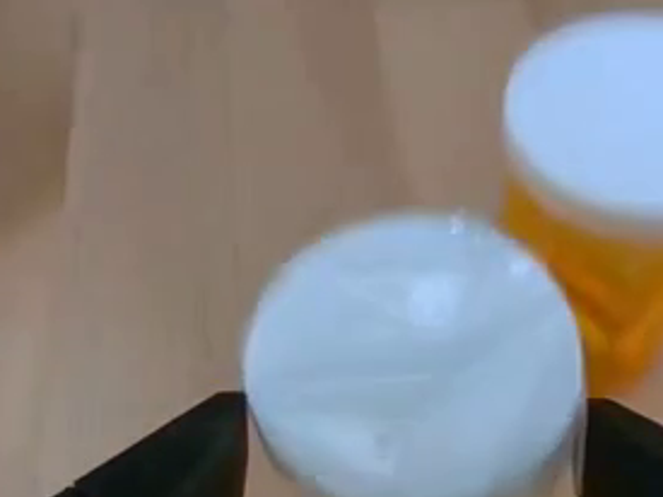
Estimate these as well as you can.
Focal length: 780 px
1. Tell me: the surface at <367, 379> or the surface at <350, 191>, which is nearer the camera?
surface at <367, 379>
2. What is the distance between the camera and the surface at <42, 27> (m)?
0.260
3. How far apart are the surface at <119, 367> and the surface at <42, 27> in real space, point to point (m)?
0.135
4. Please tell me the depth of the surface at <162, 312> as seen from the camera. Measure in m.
0.188
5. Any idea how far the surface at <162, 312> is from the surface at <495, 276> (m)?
0.106
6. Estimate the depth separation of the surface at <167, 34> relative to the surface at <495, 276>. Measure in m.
0.148
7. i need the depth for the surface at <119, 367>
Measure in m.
0.180
